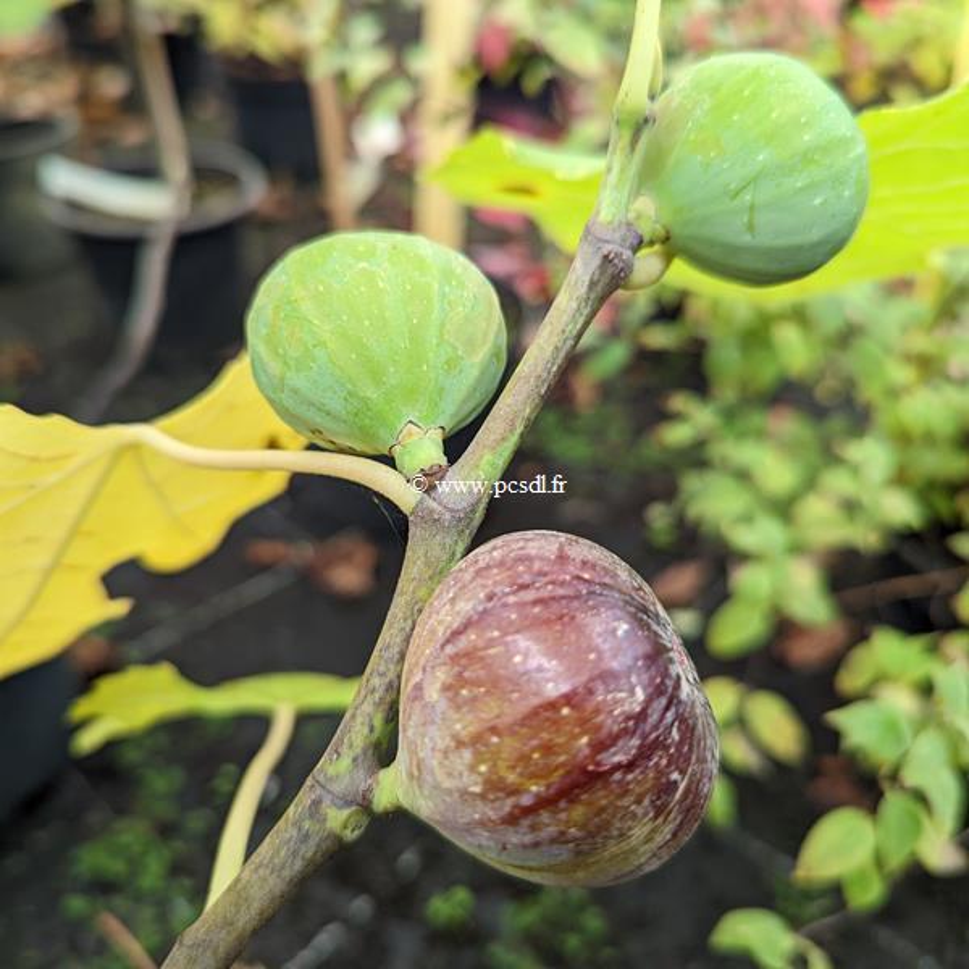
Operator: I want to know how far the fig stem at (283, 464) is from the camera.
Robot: Approx. 23.1 cm.
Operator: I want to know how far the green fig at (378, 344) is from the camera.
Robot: Approx. 22.4 cm.
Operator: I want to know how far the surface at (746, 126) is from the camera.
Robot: Approx. 22.6 cm.
